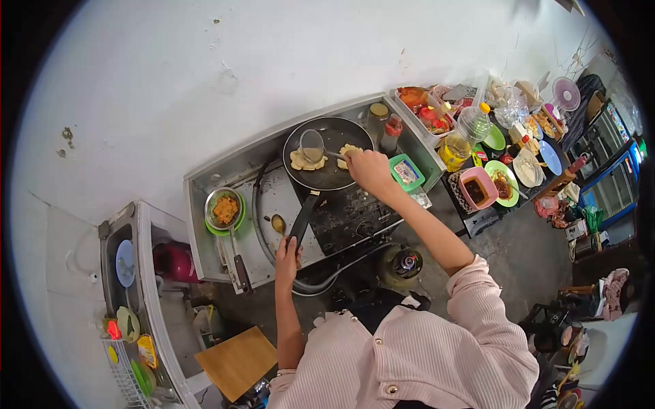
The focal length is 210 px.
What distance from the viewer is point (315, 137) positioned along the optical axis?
542 mm

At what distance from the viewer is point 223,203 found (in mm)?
686

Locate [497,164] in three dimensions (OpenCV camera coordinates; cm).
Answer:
(65.7, -18.0, 63.0)

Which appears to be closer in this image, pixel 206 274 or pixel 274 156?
pixel 206 274

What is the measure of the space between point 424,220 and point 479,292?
15.4 cm

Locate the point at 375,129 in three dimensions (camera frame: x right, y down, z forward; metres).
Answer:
(0.161, -0.299, 0.726)

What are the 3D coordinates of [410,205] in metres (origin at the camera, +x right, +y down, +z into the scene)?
(0.134, -0.008, 0.342)

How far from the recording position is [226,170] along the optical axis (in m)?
0.74

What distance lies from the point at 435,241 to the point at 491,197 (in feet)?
1.56

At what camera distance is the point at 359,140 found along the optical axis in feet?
1.99

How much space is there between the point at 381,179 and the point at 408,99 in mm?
484

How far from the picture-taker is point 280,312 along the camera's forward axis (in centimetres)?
37.4

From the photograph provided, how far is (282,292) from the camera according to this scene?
383 millimetres

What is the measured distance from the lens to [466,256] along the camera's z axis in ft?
0.98

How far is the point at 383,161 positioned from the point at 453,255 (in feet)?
0.69

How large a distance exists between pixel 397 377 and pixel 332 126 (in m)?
0.64

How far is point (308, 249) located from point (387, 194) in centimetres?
38.0

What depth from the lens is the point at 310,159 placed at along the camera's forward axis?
1.932 feet

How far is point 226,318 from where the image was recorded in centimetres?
114.0
